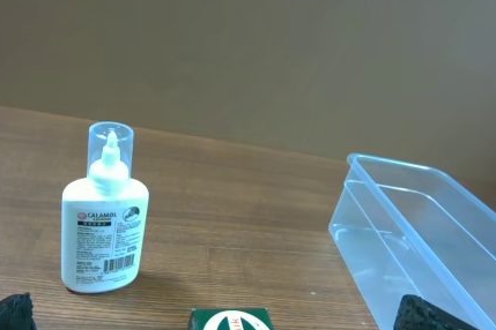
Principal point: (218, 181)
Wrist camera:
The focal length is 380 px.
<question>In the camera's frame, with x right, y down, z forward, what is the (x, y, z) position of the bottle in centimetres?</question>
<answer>[-7.8, 1.2, 26.2]</answer>
